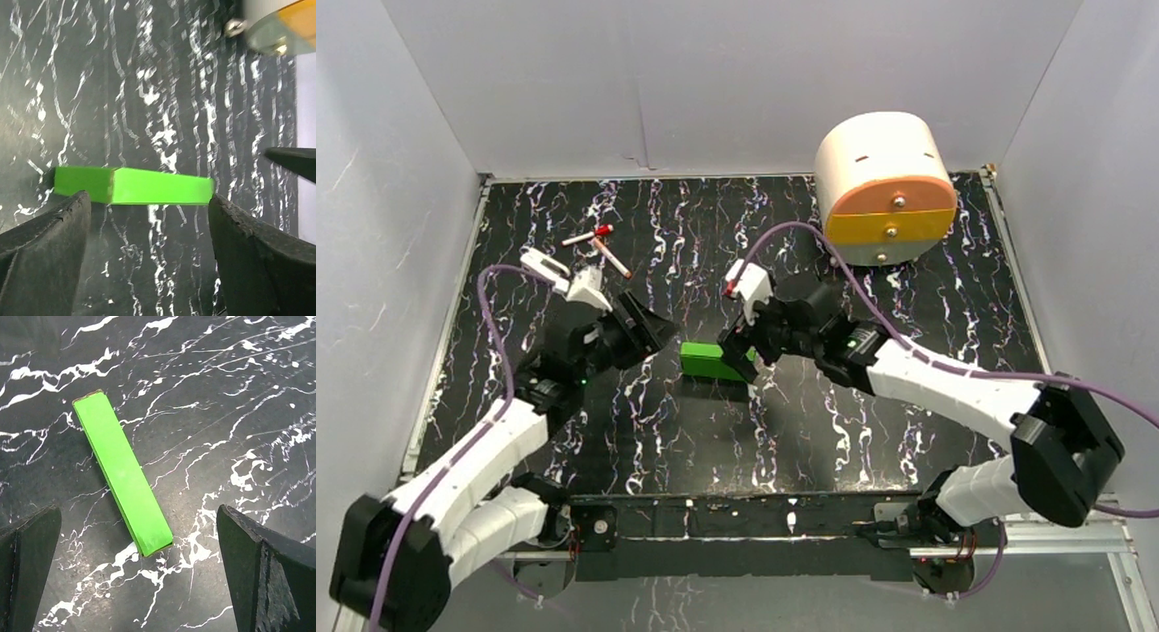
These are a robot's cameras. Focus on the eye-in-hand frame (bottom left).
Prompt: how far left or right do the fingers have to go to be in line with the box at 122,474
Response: 0.012 meters left

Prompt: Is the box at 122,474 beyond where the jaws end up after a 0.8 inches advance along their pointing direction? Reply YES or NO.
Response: YES

